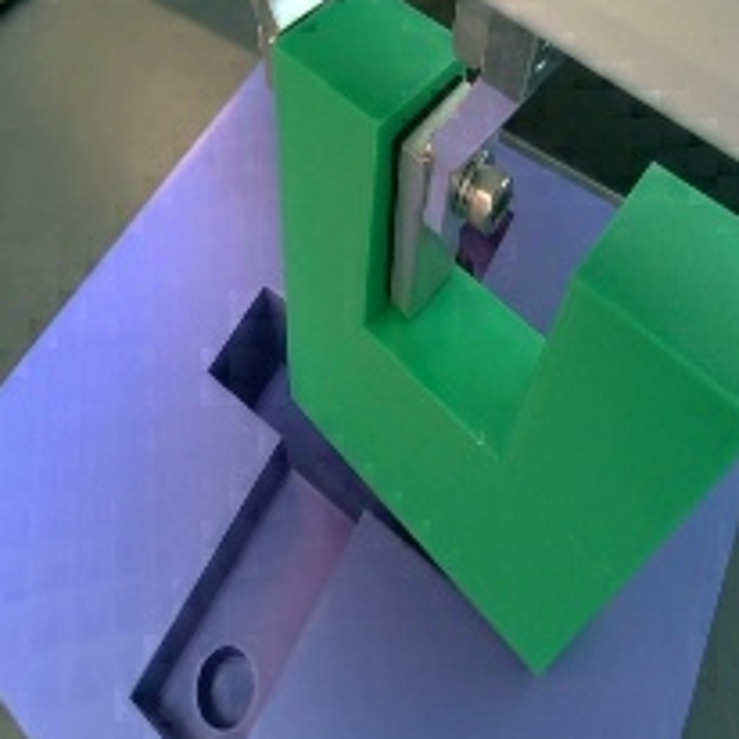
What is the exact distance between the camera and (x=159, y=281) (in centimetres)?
21.4

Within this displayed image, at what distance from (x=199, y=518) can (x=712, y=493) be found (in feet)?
0.536

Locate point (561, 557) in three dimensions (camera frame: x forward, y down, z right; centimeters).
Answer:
(12.9, 3.2, 4.3)

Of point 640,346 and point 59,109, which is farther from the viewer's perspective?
point 59,109

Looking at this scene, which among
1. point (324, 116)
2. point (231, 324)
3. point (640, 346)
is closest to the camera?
point (640, 346)

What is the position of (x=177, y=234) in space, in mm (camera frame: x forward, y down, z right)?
(222, -41, -78)

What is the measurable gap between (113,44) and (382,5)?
296mm

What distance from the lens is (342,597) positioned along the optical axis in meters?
0.171

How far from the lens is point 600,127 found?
285 millimetres

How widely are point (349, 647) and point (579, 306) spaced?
0.107 meters

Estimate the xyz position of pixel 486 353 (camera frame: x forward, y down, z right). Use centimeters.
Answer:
(14.0, -0.3, 2.8)

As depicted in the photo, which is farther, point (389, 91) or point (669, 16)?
point (389, 91)

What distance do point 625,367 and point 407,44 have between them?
6.5cm

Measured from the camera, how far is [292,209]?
13.8 cm

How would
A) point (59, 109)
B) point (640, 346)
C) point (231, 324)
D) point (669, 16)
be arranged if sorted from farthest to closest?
1. point (59, 109)
2. point (231, 324)
3. point (640, 346)
4. point (669, 16)

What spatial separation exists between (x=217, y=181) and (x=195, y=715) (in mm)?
153

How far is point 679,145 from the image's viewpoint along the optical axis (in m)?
0.270

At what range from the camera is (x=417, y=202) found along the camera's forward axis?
11.6 centimetres

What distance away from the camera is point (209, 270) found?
0.706 feet

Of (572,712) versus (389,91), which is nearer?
(389,91)

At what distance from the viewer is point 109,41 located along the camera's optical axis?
0.347m

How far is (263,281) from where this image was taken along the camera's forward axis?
21.4 cm

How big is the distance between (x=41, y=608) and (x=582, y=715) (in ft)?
0.532
